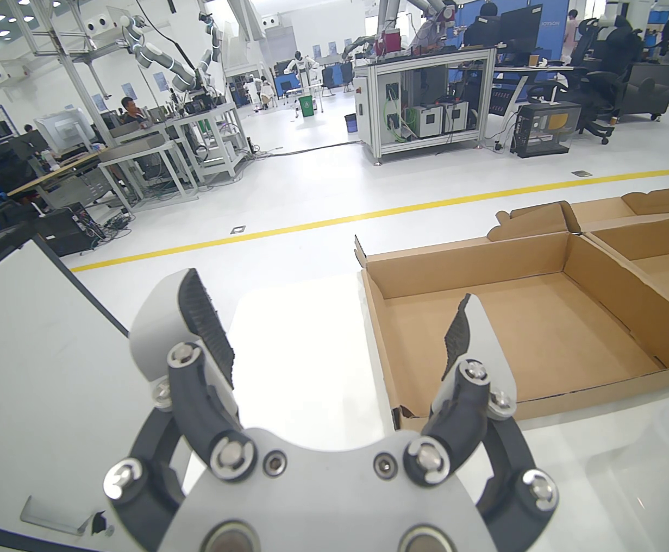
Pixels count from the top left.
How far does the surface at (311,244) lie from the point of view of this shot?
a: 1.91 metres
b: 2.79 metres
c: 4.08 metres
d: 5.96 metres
a: 1.91 metres
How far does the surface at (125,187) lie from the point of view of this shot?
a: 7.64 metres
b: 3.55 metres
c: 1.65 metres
b: 3.55 metres
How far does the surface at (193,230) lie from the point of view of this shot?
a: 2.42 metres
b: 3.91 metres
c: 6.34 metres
a: 2.42 metres
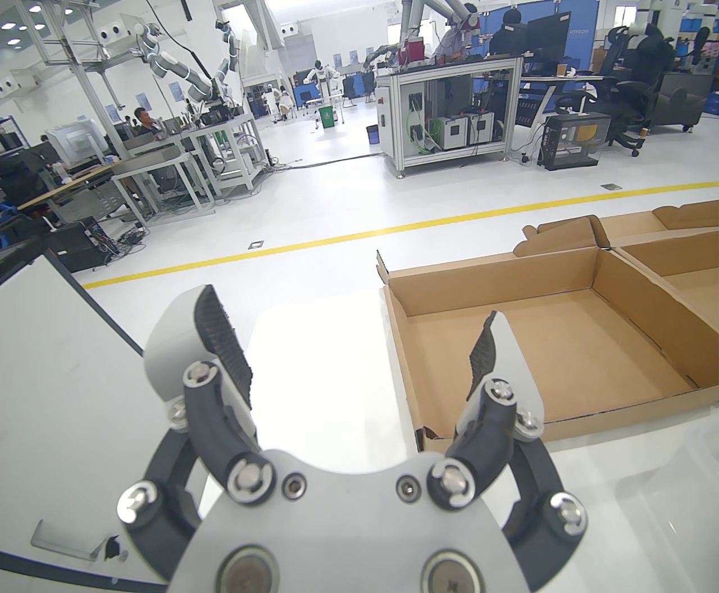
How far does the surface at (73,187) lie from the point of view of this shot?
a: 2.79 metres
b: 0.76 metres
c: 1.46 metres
a: 2.79 metres
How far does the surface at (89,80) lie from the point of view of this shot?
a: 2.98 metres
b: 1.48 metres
a: 2.98 metres
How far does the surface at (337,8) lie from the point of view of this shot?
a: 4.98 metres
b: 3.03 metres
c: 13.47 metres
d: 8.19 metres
a: 4.98 metres
